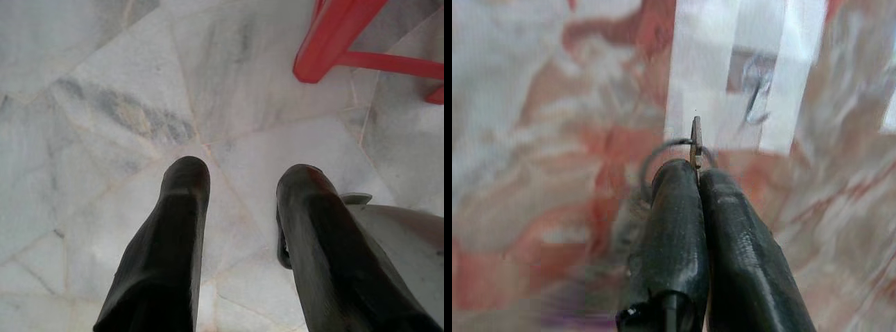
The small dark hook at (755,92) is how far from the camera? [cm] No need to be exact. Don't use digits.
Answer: sixteen centimetres
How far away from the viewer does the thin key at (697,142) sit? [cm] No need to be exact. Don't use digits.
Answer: twelve centimetres
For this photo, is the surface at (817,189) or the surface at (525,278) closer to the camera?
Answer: the surface at (525,278)
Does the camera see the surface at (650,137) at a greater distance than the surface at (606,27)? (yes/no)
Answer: yes
